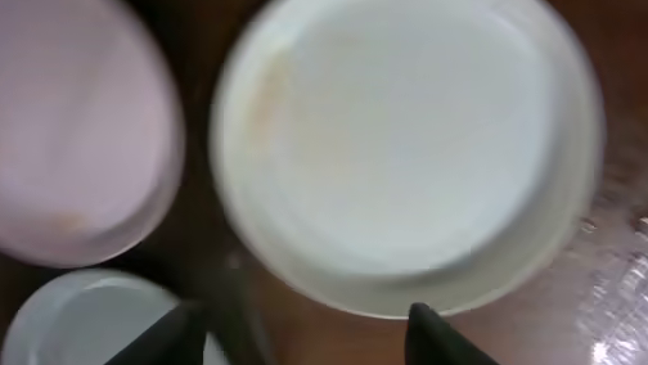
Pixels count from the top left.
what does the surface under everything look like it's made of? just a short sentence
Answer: it looks like dark brown wood, though the blur makes it hard to be sure.
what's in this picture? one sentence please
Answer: a blurry view of a few pale, round dishes on a dark brown surface, with the dark tips of a gripper at the bottom edge and something shiny and clear at the lower right.
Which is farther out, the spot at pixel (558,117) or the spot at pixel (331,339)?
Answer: the spot at pixel (331,339)
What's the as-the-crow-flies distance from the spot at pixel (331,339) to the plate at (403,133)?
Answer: about 13.8 cm
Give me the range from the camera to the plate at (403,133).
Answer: about 22.3 cm
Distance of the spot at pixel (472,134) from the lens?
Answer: about 21.6 cm
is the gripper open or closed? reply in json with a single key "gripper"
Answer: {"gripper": "open"}
